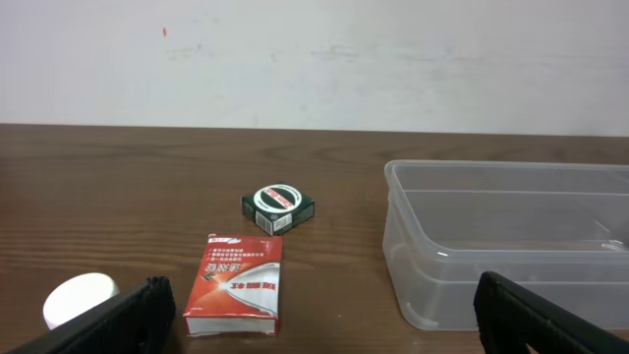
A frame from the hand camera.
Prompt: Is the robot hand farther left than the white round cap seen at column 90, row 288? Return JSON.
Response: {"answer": false}

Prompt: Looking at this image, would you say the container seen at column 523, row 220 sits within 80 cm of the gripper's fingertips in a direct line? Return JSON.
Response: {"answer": true}

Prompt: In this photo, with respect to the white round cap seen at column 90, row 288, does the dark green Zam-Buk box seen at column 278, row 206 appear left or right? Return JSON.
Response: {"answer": "right"}

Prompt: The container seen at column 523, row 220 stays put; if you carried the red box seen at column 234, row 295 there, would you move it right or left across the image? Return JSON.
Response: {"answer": "right"}

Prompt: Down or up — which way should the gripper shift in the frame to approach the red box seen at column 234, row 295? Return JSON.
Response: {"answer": "down"}

